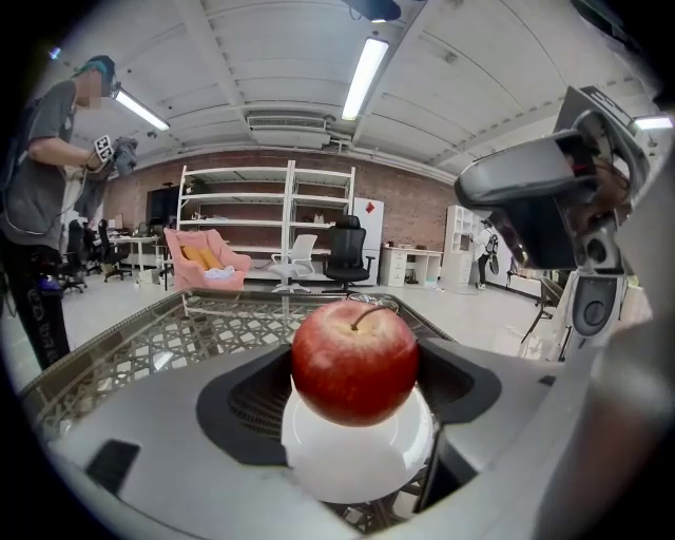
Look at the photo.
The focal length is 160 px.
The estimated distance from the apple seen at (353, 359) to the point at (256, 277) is 2.40 m.
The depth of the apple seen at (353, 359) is 0.06 m.
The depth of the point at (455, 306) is 1.76 m.
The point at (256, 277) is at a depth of 2.08 m.
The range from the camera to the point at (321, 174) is 2.01 m.
